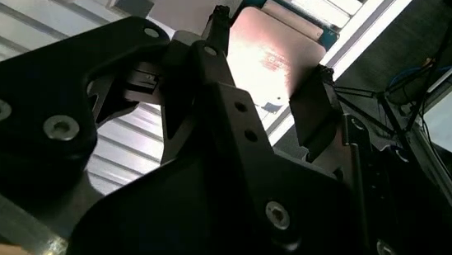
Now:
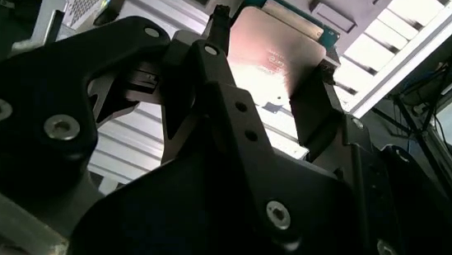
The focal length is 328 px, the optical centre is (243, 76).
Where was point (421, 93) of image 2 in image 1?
[407, 91]
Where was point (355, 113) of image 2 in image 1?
hidden
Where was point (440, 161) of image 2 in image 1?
[425, 164]
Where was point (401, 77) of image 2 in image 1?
[346, 65]
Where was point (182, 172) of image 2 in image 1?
on the gripper
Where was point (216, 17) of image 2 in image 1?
on the gripper
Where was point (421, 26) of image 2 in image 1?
out of view
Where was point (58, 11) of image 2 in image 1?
out of view
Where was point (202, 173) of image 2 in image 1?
on the gripper
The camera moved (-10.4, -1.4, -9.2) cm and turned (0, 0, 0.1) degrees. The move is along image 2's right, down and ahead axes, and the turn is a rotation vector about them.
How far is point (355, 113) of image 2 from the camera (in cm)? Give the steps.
Match in image 1: hidden, so can't triangulate
Depth by eye ≈ 48.2 cm
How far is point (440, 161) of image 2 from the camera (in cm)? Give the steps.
Match in image 1: (425, 164)
Lens distortion: small
Without the rotation = (425, 164) rotated by (0, 0, -0.1) degrees = (425, 164)
Shift in x = 425 − 440 = -15 px
Pixels from centre = 425 − 243 = 182 px
Depth = (focal length × move right − pixels from centre × move ahead) ÷ shift = (328 × (-10.4) − 182 × (-9.2)) ÷ (-15) = (-3411.2 − (-1674.4)) ÷ (-15) = -1736.8 ÷ (-15) = 115.8 cm
